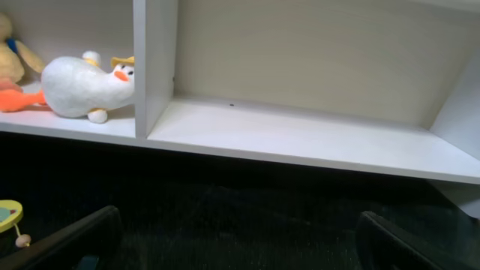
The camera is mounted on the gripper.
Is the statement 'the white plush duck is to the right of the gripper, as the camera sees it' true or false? false
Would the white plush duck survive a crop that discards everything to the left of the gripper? no
